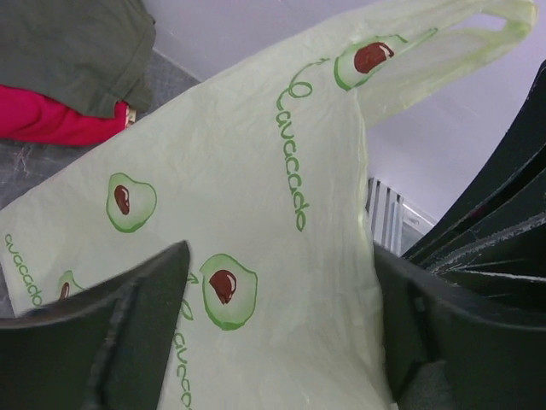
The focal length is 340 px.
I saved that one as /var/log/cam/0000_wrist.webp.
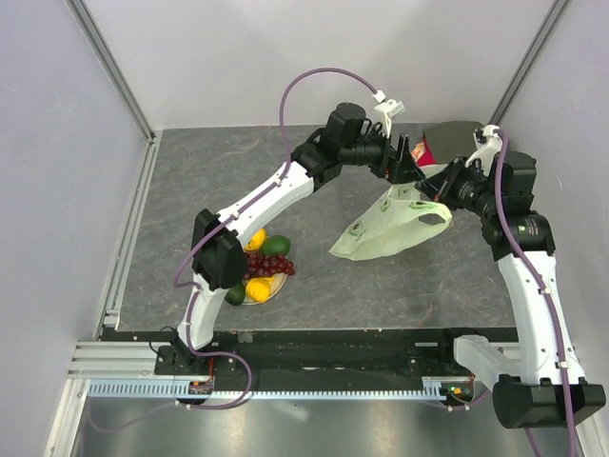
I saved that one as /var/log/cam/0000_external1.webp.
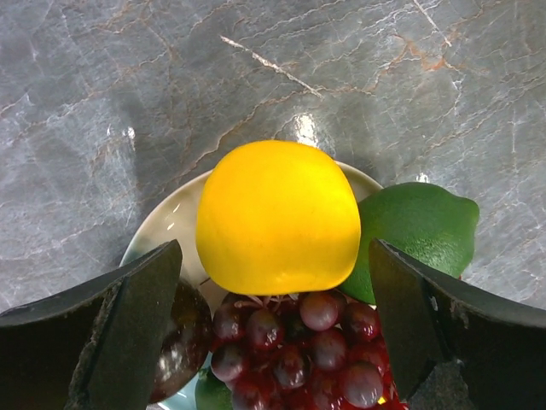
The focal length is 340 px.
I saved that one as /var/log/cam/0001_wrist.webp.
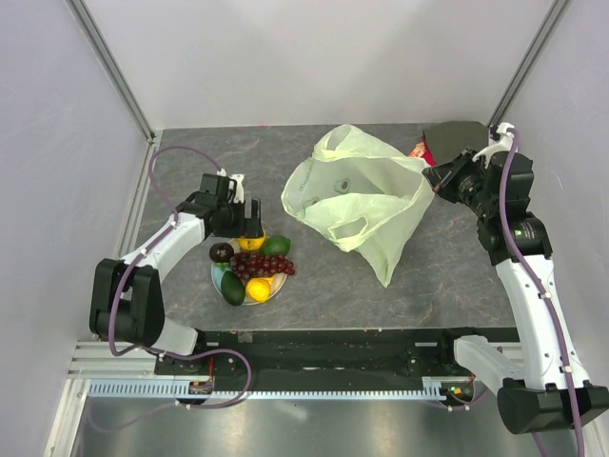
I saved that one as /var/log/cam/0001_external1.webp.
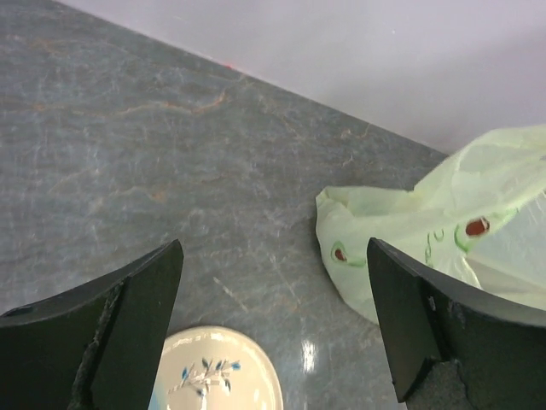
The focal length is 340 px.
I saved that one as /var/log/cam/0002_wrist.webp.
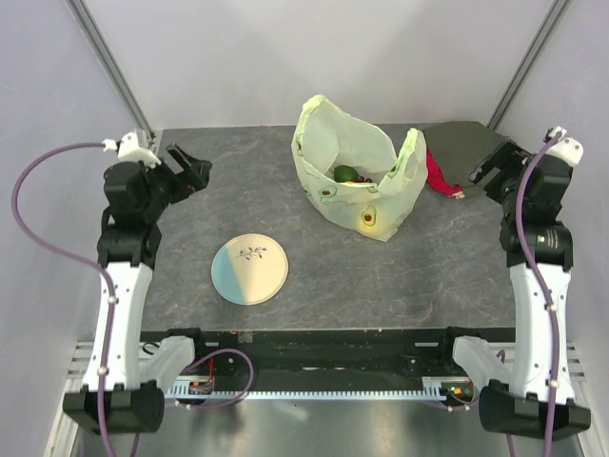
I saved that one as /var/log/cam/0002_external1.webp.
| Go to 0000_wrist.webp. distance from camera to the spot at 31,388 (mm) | 56 |
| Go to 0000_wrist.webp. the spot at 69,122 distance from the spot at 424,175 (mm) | 590 |
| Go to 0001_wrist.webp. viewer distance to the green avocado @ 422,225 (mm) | 165 |
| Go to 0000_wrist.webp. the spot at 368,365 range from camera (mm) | 114 |
